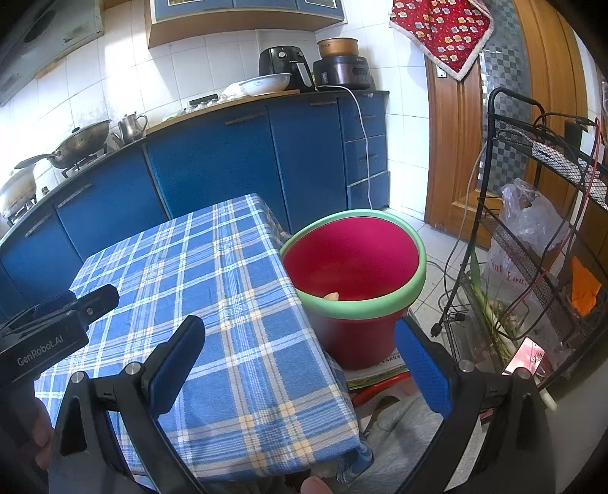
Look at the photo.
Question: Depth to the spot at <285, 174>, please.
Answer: approx. 90 centimeters

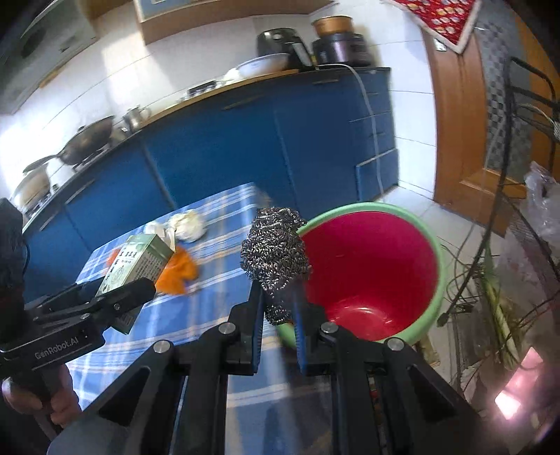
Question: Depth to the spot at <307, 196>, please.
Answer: approx. 92 centimeters

